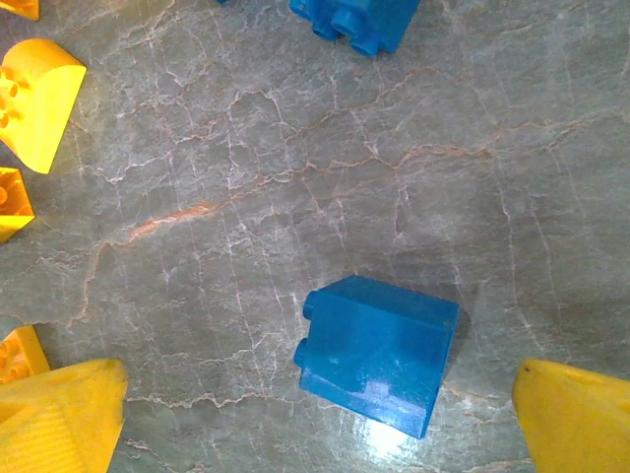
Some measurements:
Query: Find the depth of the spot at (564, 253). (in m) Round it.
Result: About 0.11 m.
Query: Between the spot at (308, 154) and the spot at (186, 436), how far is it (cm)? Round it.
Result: About 14 cm.
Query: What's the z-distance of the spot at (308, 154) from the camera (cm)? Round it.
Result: About 15 cm.
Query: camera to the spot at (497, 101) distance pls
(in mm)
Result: About 118 mm.
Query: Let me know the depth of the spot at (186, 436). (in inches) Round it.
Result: About 7 in.
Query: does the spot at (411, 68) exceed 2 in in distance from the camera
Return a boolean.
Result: True
